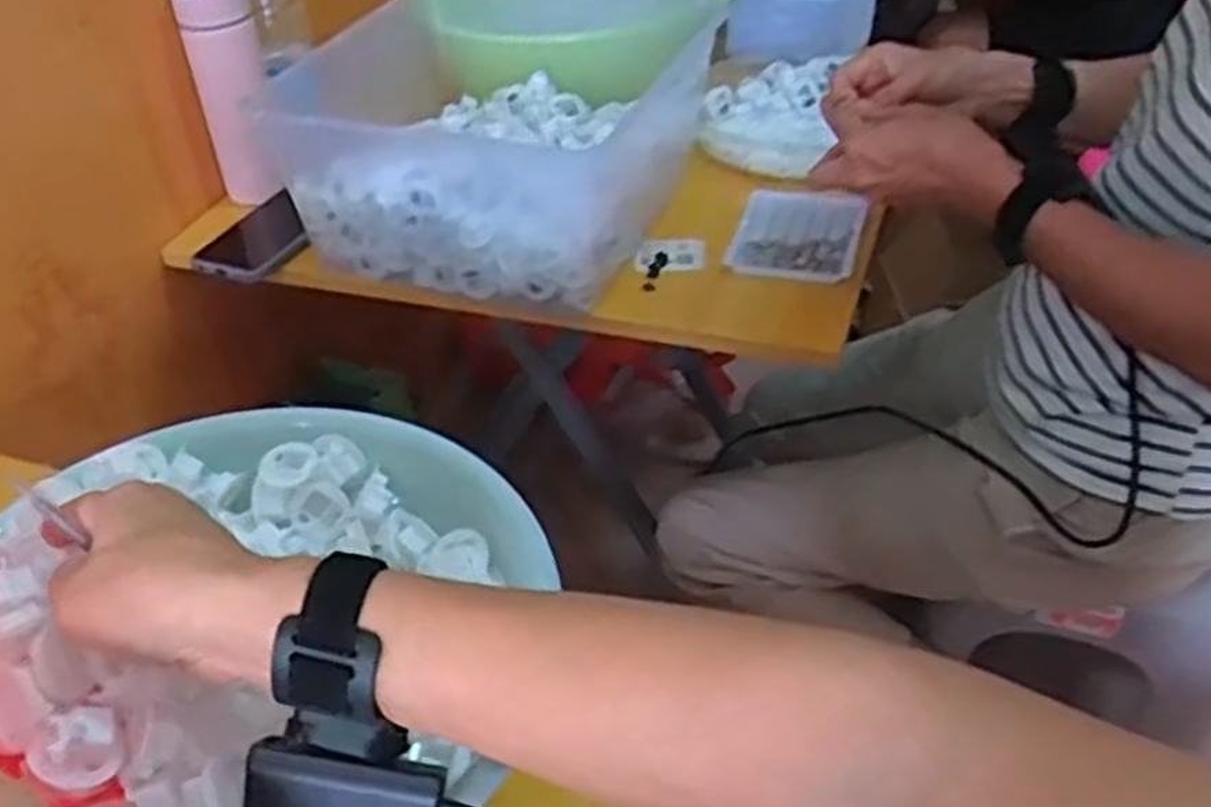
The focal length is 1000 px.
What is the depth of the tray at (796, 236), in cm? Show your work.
Endpoints: (737, 228), (861, 240)
Real span ≈ 10.1 cm
Span in the image = √((861 - 737)² + (240 - 228)²) = 125 px
Distance from the camera = focal length · real span / span in the image = 1000 · 10.1 / 125 = 80.8 cm
